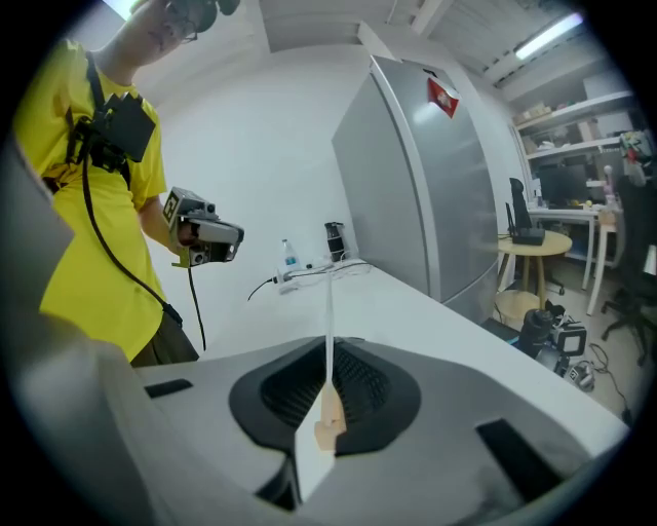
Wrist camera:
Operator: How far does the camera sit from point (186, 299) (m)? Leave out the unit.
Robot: 0.907
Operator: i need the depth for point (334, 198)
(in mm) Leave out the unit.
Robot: 952
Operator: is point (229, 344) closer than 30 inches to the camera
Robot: yes
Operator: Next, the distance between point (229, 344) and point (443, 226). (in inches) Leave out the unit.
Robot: 26.9
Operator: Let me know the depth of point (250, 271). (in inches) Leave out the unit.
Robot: 38.4
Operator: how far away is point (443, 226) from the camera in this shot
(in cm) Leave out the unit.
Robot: 37.7
